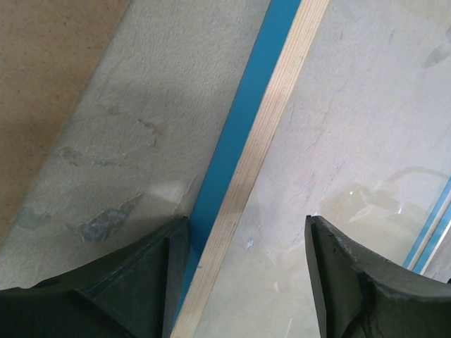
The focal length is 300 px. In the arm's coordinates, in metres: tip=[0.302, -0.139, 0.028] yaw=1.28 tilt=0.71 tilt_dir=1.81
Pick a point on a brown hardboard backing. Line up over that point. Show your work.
Brown hardboard backing: at (34, 41)
Where the gripper would land: (239, 215)
Error right in the picture: about -0.063 m
Error up in the picture: about 0.084 m
Picture right, in the arm's axes = (cos(yaw), sin(yaw)) = (cos(1.28), sin(1.28)) = (0.287, 0.958)
Picture up, in the arm's axes = (-sin(yaw), cos(yaw)) = (-0.958, 0.287)
Move = error right * picture right + error up * picture up = -0.063 * (0.287, 0.958) + 0.084 * (-0.958, 0.287) = (-0.099, -0.036) m
Goal = tip + move = (0.302, -0.139) + (-0.099, -0.036) = (0.203, -0.175) m
Distance to move = sqrt((-0.099)^2 + (-0.036)^2) = 0.105 m
Lined up before moving (within 0.02 m)? 0.105 >= 0.02, so no
